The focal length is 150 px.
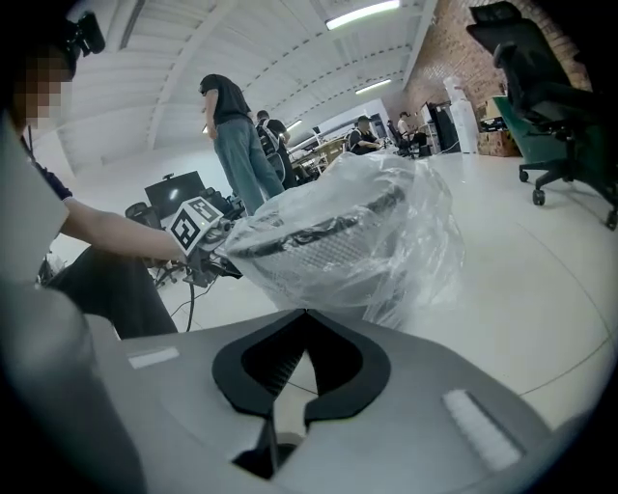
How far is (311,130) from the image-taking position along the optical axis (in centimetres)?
476.6

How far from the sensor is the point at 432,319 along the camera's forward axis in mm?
210

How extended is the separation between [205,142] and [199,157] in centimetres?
58.1

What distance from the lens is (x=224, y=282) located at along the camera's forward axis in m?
0.79

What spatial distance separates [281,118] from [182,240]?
228.50 inches

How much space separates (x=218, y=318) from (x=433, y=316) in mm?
672

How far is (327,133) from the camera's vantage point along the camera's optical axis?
14.944 feet

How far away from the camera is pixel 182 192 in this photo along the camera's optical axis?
7.583ft

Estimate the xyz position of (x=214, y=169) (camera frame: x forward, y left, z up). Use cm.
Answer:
(332.0, 254.2, 201.4)

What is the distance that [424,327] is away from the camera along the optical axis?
0.21 m

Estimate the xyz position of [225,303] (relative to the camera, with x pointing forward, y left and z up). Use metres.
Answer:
(0.572, 0.369, -0.269)

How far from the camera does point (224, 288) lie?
2.317ft

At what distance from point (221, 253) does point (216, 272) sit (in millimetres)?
50

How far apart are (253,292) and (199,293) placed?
1.746 ft

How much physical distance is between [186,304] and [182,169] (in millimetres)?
3627

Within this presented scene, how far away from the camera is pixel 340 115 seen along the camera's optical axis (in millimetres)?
4166

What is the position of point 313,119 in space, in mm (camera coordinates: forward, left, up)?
(4373, -184, 4537)

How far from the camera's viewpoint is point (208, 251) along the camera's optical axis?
0.21 metres
